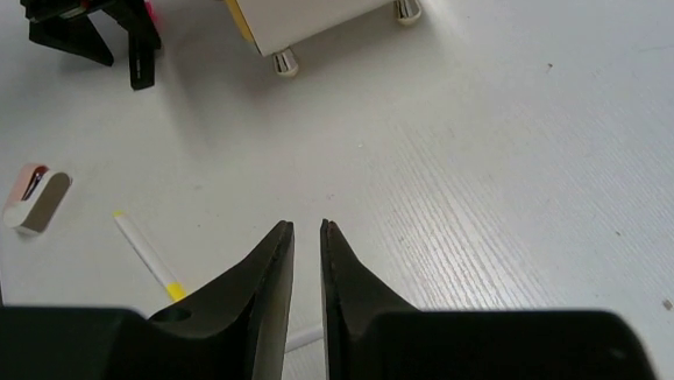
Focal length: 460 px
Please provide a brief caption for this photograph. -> Gripper above a pale surface with scattered items
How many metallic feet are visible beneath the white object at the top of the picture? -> Two metallic feet are visible.
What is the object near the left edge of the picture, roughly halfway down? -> It is a small pink and white object with rounded ends and a dark part on top.
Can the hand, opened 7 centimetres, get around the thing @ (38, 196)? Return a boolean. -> true
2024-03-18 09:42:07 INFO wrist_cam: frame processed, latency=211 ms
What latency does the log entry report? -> The log entry reports a latency of 211 ms.
